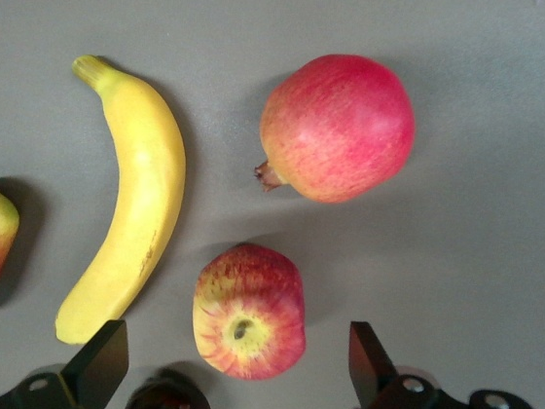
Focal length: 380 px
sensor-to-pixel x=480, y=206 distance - 24.3 cm
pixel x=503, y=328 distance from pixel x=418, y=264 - 7.5 cm
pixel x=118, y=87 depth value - 21.5 cm
